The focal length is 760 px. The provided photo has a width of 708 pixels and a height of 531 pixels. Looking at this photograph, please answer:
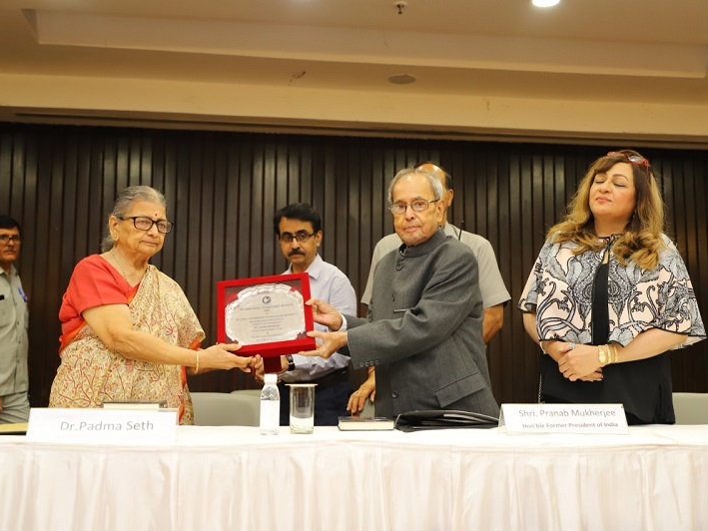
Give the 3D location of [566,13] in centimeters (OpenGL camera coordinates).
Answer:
(132, 157, -469)

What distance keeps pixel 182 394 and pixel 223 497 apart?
1096 mm

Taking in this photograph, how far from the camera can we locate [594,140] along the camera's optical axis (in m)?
6.19

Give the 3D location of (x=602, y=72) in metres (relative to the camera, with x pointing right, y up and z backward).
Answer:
(1.78, 1.38, -5.40)

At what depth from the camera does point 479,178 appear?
6290 millimetres

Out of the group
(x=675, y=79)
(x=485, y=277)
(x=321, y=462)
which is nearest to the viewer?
(x=321, y=462)

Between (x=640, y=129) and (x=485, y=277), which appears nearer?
(x=485, y=277)

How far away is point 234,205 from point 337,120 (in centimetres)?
107

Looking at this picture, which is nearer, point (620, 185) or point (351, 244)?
point (620, 185)

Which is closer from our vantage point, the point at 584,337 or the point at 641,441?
the point at 641,441

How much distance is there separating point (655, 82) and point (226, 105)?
3209 millimetres

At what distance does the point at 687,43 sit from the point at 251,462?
467 cm

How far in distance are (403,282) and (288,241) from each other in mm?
1276

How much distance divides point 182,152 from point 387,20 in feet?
6.86

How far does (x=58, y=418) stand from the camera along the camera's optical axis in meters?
1.88

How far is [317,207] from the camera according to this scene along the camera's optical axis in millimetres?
6140

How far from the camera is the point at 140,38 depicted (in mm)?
5051

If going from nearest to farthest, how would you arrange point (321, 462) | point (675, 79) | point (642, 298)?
point (321, 462) < point (642, 298) < point (675, 79)

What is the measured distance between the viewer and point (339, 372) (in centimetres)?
350

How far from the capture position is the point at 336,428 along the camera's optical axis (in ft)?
7.16

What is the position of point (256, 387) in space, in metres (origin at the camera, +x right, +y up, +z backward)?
(-0.77, -0.96, -5.95)

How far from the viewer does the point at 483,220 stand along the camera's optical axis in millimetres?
6258

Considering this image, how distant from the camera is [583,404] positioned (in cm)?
199
